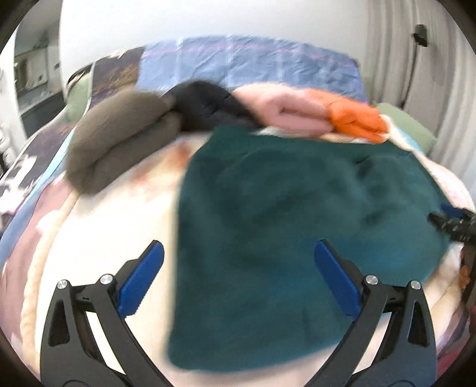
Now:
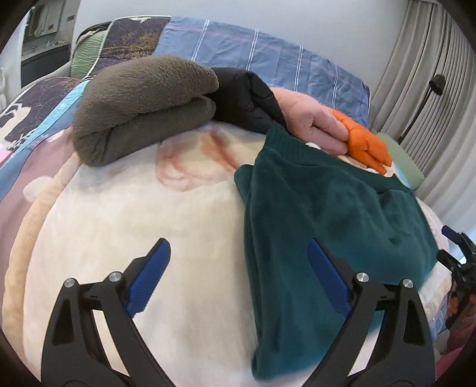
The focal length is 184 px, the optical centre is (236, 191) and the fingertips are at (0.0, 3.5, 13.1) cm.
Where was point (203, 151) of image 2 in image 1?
[169, 164]
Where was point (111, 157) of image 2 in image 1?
[99, 184]
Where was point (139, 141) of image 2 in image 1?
[118, 168]
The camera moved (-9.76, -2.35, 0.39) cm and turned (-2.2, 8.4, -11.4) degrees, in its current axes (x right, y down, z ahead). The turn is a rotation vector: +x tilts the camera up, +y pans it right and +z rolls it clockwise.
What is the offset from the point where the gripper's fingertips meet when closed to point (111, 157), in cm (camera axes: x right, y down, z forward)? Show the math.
In image 1: (99, 184)
Lens distortion: too large to triangulate
Depth ≈ 23.3 cm
Right of the camera ≈ -19.4 cm
Down from the camera ≈ -5.4 cm
From the fingertips = (right, down, depth) − fingertips = (-19.4, -5.4, 23.3) − (0.0, 3.5, 13.1) = (-19.4, -8.9, 10.2) cm
If I closed now, would that point be between the fingertips? no
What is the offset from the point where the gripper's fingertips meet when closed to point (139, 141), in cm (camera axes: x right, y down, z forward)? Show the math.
In image 1: (118, 168)
Lens distortion: too large to triangulate
Depth ≈ 25.5 cm
Right of the camera ≈ -15.5 cm
Down from the camera ≈ -7.9 cm
From the fingertips = (right, down, depth) − fingertips = (-15.5, -7.9, 25.5) − (0.0, 3.5, 13.1) = (-15.5, -11.4, 12.4) cm
If I closed now, would that point be between the fingertips? no
